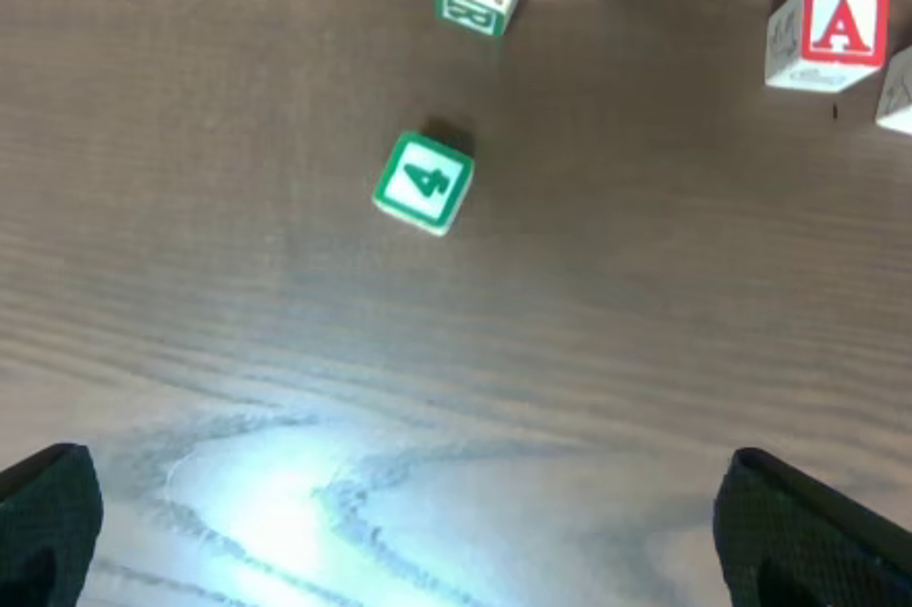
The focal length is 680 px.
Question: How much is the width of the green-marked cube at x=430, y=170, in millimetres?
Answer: 32 mm

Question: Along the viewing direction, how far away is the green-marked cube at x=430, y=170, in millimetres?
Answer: 251 mm

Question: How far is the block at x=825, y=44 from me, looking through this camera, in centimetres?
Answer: 24.3 cm

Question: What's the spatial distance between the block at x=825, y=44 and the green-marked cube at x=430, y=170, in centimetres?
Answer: 15.1 cm

